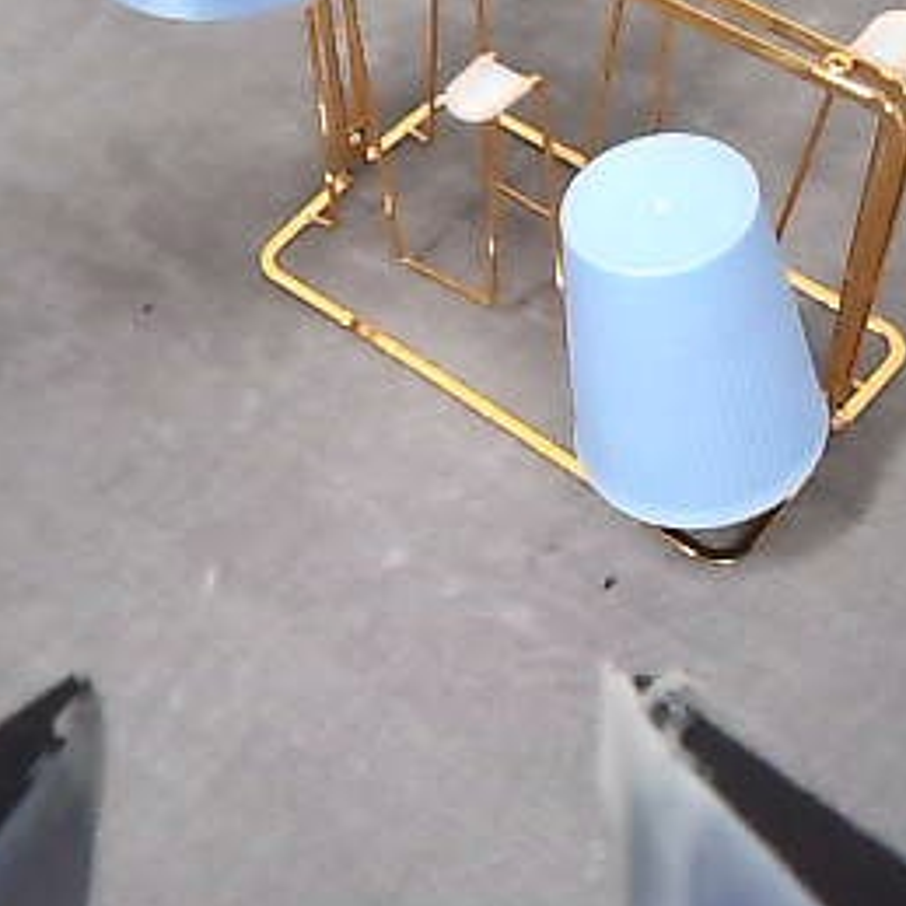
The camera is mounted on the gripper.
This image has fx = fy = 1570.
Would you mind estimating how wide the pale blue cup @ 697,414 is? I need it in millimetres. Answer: 66
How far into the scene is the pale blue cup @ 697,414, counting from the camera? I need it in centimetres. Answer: 46.4
